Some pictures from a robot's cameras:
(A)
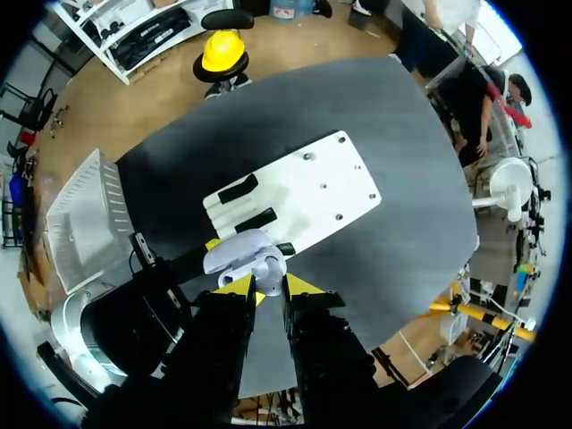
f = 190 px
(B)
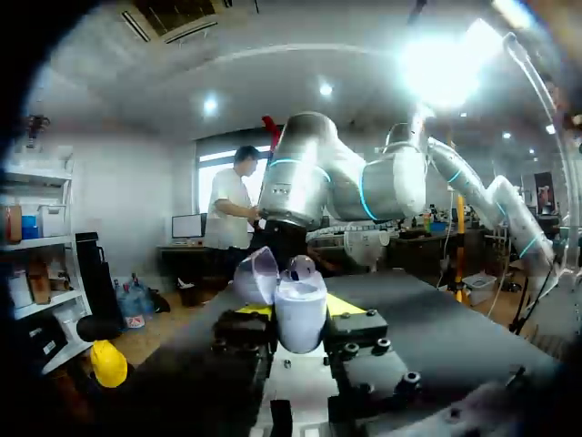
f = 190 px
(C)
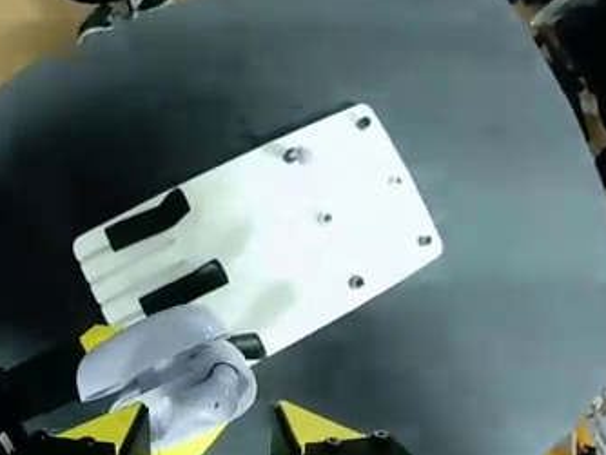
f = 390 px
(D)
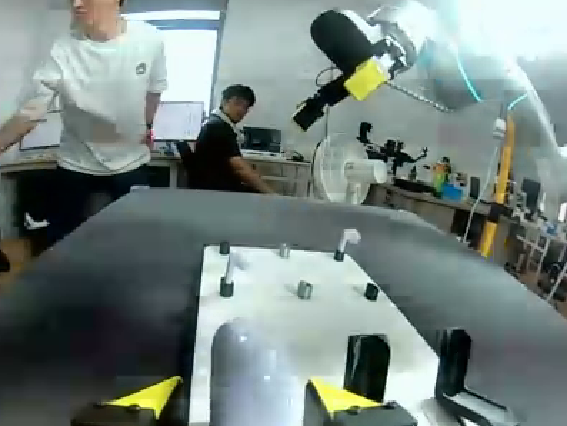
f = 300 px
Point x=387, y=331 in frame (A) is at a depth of 32.3 centimeters.
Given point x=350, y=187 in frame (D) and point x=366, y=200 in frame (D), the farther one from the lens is point x=366, y=200 in frame (D).
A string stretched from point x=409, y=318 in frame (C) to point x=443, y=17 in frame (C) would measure 37.7 centimeters.
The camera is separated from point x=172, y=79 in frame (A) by 110.5 centimeters.
